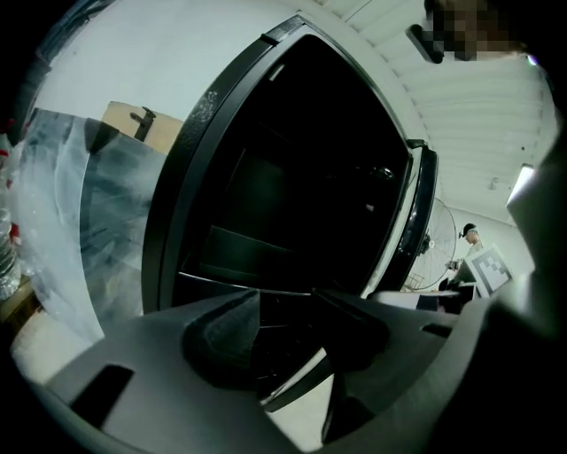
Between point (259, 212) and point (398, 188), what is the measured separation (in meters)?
0.379

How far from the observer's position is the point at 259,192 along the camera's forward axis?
16.06 inches

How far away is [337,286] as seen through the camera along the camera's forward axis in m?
0.289

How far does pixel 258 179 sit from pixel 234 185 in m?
0.076

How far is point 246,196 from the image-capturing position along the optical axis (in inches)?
15.57

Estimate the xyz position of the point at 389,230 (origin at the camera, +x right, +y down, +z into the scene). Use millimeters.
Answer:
(216, 11, 232)

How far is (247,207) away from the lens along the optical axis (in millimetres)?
403

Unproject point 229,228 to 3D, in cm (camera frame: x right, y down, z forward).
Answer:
(-17.0, 1.2, 39.6)

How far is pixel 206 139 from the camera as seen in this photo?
8.5 cm

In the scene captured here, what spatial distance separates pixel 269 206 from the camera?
1.407 ft

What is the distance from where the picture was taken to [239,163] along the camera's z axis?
1.188 ft

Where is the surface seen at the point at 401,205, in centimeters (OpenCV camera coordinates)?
(25.1, -4.1, 22.9)

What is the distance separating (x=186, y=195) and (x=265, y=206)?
13.20 inches

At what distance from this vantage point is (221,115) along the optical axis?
84 millimetres

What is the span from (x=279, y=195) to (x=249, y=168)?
0.129 metres

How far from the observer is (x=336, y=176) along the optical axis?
371 mm

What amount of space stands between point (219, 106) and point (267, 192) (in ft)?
1.109
